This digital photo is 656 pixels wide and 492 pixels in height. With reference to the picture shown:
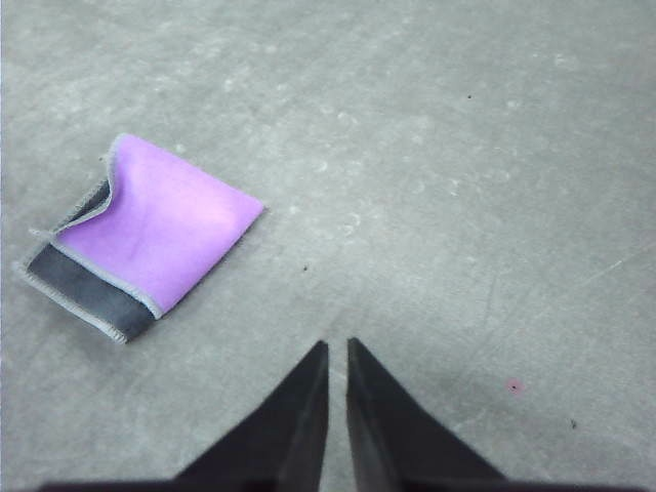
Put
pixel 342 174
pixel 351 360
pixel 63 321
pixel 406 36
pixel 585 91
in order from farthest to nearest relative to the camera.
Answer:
pixel 406 36, pixel 585 91, pixel 342 174, pixel 63 321, pixel 351 360

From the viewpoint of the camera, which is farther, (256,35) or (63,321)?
(256,35)

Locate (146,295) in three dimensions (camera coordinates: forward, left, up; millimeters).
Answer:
(318, 130, -35)

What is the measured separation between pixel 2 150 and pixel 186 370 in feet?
0.950

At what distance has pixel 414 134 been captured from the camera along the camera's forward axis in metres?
0.418

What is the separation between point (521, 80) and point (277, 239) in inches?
11.61

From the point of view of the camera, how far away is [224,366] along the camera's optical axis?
29.9 centimetres

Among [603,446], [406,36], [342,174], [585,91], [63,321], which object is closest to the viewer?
[603,446]

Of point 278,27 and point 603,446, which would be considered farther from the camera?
point 278,27

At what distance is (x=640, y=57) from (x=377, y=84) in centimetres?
27.2

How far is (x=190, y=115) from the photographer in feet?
1.444

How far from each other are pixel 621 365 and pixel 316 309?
19.9 cm

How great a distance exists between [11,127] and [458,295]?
1.416 ft

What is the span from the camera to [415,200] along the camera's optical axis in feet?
1.230

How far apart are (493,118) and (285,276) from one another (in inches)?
9.71

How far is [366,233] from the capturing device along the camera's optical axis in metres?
0.357

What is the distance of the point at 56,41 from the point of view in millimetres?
518

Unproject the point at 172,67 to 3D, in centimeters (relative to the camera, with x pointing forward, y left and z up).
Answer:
(48.5, 17.1, 18.5)

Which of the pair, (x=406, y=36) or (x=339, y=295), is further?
(x=406, y=36)

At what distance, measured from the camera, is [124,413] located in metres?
0.284

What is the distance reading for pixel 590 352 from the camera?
300 mm

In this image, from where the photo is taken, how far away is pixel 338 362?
299 millimetres

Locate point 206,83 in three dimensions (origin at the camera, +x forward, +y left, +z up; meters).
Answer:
(0.468, 0.131, 0.162)
